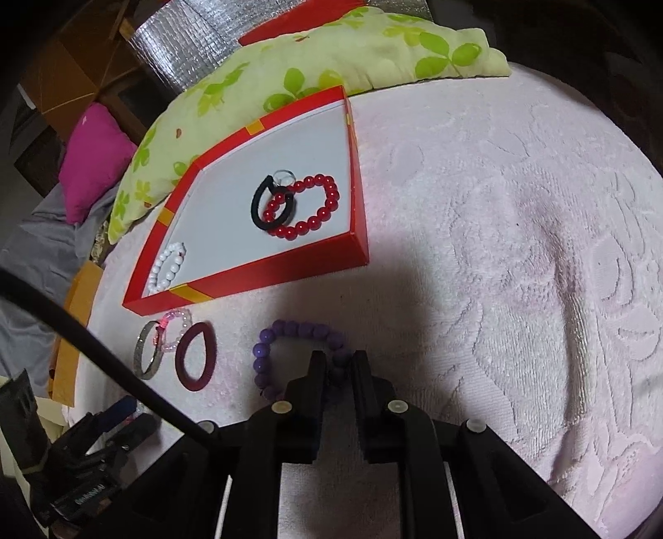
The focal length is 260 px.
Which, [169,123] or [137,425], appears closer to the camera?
[137,425]

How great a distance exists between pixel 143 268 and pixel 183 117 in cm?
29.0

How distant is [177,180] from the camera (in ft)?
1.22

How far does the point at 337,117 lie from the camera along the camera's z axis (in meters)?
0.25

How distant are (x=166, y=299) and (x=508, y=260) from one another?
258 millimetres

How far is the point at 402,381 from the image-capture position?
0.374ft

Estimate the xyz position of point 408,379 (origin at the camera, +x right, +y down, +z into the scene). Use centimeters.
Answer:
(3.4, 4.2, 11.3)

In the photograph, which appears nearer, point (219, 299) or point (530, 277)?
point (530, 277)

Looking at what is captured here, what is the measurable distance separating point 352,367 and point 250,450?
61 mm

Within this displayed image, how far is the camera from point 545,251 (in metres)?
0.11

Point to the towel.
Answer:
[518, 257]

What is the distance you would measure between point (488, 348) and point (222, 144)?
1.366ft

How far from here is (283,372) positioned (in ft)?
0.46

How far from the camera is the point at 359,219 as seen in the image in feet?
0.47

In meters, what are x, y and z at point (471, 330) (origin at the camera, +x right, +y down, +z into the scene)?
(0.067, 0.019, 0.113)

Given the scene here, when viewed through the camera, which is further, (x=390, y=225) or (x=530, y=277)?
(x=390, y=225)

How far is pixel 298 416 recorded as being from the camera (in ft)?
0.25

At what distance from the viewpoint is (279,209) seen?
0.660ft
